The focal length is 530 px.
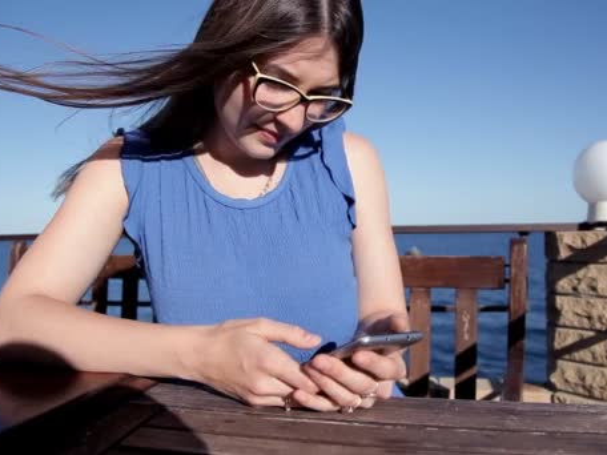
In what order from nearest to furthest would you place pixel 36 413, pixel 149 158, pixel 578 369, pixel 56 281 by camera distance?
pixel 36 413
pixel 56 281
pixel 149 158
pixel 578 369

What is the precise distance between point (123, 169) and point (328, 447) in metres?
0.95

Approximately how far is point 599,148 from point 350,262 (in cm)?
325

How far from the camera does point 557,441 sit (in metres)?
0.81

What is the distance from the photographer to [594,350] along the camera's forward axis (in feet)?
10.9

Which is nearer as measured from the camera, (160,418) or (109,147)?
(160,418)

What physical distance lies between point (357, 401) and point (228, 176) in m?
0.87

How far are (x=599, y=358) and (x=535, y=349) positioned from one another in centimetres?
1523

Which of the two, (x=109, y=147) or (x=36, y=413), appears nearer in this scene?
(x=36, y=413)

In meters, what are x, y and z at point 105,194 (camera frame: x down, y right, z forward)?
(-0.09, -0.52, 1.38)

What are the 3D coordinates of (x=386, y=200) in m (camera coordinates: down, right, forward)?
(-0.09, 0.27, 1.69)

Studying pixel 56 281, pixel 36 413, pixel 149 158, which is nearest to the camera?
pixel 36 413

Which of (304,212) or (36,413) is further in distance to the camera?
(304,212)

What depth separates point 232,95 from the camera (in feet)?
4.55

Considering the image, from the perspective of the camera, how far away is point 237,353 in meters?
0.93

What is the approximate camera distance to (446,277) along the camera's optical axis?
7.20ft

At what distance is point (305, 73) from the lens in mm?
1348

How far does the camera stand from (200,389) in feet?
3.50

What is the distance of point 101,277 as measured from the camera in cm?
258

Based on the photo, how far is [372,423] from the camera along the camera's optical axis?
2.89ft

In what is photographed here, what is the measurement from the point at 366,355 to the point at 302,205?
676 millimetres

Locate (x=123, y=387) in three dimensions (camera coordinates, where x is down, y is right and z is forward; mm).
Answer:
(301, -339, 989)

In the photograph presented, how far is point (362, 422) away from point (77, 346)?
572 millimetres
